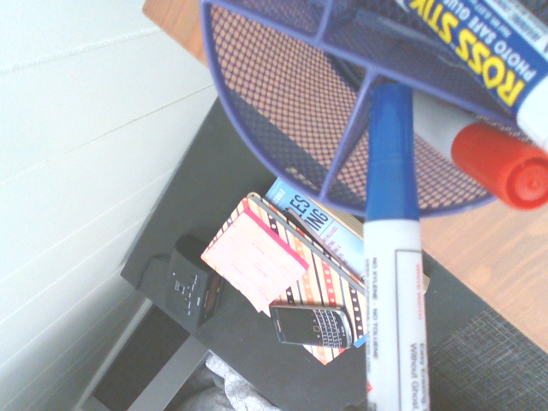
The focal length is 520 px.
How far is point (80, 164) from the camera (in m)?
0.42
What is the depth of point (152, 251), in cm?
77.3
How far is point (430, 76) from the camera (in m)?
0.14
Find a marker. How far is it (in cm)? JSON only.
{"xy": [510, 167], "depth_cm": 11.7}
